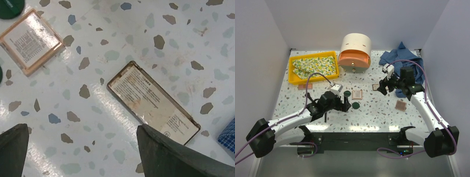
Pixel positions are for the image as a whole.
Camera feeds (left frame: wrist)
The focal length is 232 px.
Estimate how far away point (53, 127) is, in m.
0.321
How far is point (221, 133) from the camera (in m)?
0.298
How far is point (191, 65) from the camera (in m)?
0.323
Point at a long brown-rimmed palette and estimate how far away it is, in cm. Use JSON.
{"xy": [152, 101], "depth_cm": 30.8}
